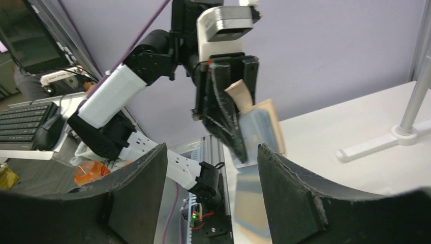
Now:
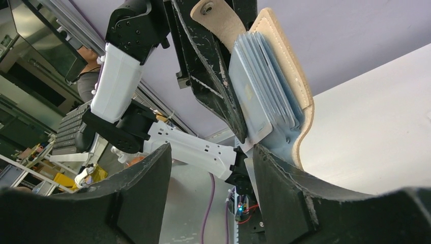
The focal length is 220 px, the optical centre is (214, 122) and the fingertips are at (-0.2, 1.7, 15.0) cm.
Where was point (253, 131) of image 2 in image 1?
[252, 159]
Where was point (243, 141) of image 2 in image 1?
[243, 162]
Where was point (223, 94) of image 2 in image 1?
[233, 133]
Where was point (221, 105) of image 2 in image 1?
[227, 138]
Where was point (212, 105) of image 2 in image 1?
[219, 136]
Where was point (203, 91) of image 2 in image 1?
[211, 125]
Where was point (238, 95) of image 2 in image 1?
[244, 137]
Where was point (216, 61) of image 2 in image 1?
[232, 113]
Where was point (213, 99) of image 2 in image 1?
[219, 132]
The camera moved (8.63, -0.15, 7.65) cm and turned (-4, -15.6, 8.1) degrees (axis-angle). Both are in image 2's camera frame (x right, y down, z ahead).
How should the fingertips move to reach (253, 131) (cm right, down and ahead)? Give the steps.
Same point in image 1: (252, 159)
Lens distortion: small
With the camera's turn undone = (252, 159) rotated by (4, 15.6, -8.1) degrees = (322, 135)
Shift in x = 322 - 253 = 69 px
Pixels from centre = 322 - 214 = 108 px
Depth = (focal length * move right - pixels from centre * move ahead) / shift = (220 * 8.63 - 108 * 7.65) / 69 = (1898.6 - 826.2) / 69 = 1072.4 / 69 = 15.5 cm
Right of the camera = (x - centre x) * depth / focal length = (253 - 214) * 15.5 / 220 = 2.7 cm
Down from the camera = (y - centre y) * depth / focal length = (131 - 122) * 15.5 / 220 = 0.6 cm
From the fingertips = (right, down, depth) - fingertips = (2.7, 0.6, 15.5) - (-0.2, 1.7, 15.0) = (2.9, -1.1, 0.5) cm
Would closing now pinch that exact spot? maybe
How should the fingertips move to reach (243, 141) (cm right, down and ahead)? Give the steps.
Same point in image 1: (243, 162)
Lens distortion: small
With the camera's turn undone = (243, 162) rotated by (4, 15.6, -8.1) degrees = (312, 140)
Shift in x = 312 - 243 = 69 px
Pixels from centre = 312 - 214 = 98 px
Depth = (focal length * move right - pixels from centre * move ahead) / shift = (220 * 8.63 - 98 * 7.65) / 69 = (1898.6 - 749.7) / 69 = 1148.9 / 69 = 16.7 cm
Right of the camera = (x - centre x) * depth / focal length = (243 - 214) * 16.7 / 220 = 2.2 cm
Down from the camera = (y - centre y) * depth / focal length = (141 - 122) * 16.7 / 220 = 1.4 cm
From the fingertips = (right, down, depth) - fingertips = (2.2, 1.4, 16.7) - (-0.2, 1.7, 15.0) = (2.4, -0.3, 1.7) cm
Would closing now pinch that exact spot? maybe
